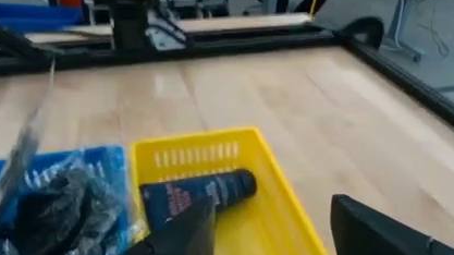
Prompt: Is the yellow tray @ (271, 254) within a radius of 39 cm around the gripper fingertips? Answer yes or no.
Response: Yes.

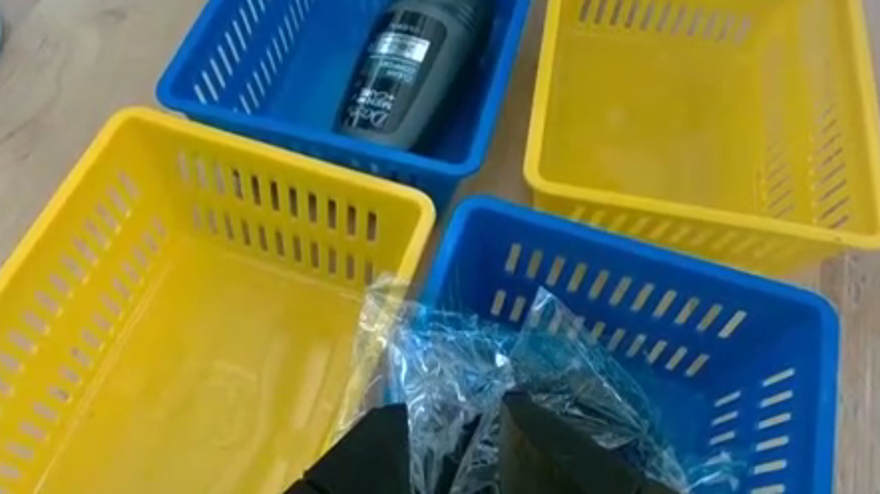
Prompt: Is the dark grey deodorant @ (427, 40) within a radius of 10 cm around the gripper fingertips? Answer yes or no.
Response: No.

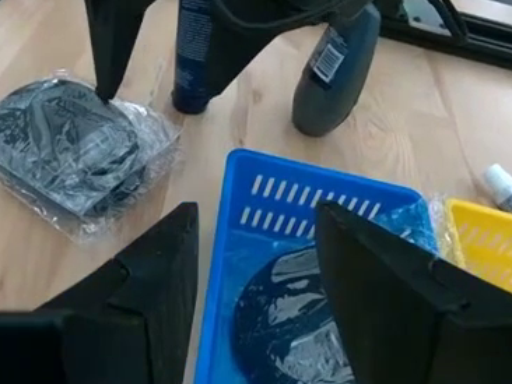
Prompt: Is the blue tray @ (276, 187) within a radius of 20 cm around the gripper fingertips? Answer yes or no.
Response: Yes.

